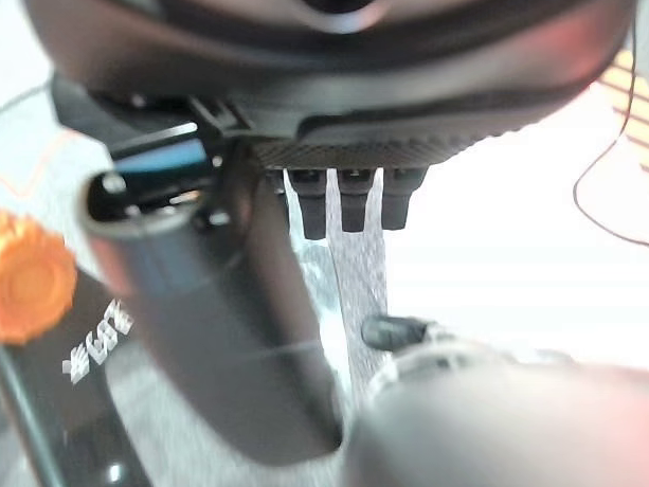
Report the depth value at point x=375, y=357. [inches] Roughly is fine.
21 in
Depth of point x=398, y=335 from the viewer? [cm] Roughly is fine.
57 cm
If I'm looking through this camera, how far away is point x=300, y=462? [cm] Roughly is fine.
7 cm
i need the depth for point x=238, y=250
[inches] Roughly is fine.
2 in
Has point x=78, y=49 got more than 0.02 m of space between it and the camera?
Yes
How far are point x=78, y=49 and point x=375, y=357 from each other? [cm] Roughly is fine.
56 cm
